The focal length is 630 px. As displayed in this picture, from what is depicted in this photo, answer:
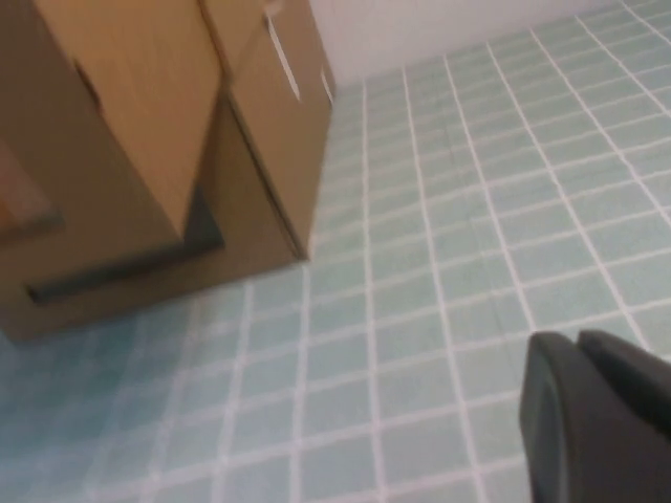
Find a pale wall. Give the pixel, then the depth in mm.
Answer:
(419, 25), 765 mm

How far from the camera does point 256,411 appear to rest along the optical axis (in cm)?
39.6

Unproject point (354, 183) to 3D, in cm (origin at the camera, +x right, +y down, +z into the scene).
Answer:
(2.6, -6.9, 58.1)

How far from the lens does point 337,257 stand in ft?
1.62

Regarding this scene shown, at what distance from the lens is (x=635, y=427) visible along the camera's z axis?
0.212 ft

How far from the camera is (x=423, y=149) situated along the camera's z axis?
1.940 ft

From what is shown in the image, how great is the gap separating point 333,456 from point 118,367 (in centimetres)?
21.9

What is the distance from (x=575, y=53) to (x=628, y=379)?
637 mm

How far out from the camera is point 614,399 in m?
0.08

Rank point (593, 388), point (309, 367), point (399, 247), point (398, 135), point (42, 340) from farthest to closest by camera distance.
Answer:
point (398, 135)
point (42, 340)
point (399, 247)
point (309, 367)
point (593, 388)

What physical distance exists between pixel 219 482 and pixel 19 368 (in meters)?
0.27

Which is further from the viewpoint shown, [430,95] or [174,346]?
[430,95]

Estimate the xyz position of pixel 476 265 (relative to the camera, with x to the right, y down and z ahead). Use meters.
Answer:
(0.100, 0.005, 0.425)

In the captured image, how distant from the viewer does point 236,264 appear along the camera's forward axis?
504 millimetres

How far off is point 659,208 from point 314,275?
240 millimetres

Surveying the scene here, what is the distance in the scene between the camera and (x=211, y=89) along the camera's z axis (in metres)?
0.40

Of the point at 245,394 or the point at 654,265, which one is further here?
the point at 245,394

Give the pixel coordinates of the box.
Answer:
[137, 137]

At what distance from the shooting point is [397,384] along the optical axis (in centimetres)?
36.7
